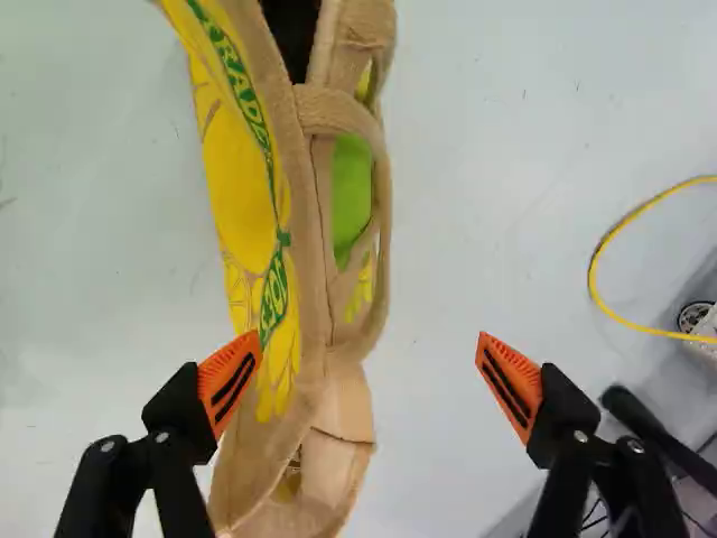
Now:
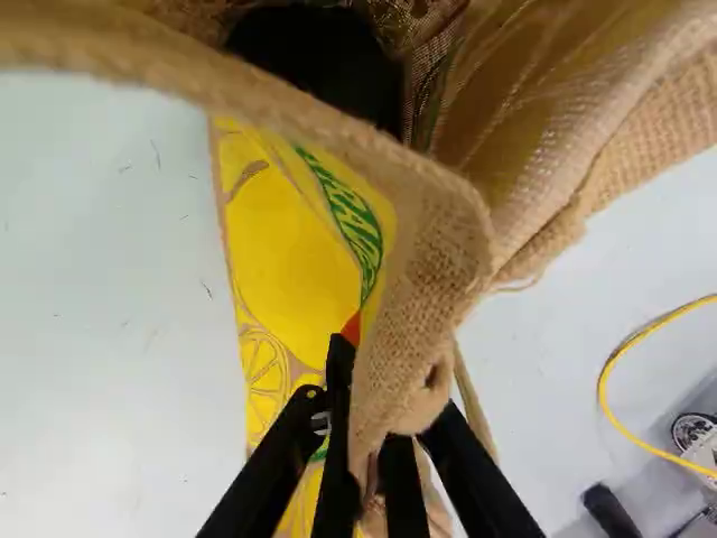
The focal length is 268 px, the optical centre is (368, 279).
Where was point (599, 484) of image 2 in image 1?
[617, 386]
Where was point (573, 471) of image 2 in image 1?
[584, 372]
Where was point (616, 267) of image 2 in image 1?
[580, 163]
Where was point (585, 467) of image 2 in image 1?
[597, 370]
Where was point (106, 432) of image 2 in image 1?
[169, 368]
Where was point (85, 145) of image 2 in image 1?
[120, 126]
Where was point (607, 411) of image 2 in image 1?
[604, 307]
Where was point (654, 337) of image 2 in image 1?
[636, 229]
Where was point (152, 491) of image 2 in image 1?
hidden
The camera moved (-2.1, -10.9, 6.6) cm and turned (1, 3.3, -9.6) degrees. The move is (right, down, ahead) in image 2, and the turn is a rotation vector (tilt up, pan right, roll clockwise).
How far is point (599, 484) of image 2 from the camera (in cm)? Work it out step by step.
Match in image 1: (617, 386)
Lens distortion: too large to triangulate
Estimated depth ≈ 58.4 cm
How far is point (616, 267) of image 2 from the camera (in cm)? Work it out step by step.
Match in image 1: (580, 163)
Lens distortion: small
Without the rotation = (580, 163) rotated by (-1, -3.3, 9.6) degrees = (570, 207)
Parallax in y = 207 - 267 = -60 px
Pixels from centre = 207 - 279 = -72 px
Depth = (focal length × move down - pixels from centre × move ahead) / parallax = (268 × (-10.9) - (-72) × 6.6) / (-60) = (-2921.2 - (-475.2)) / (-60) = -2446 / (-60) = 40.8 cm
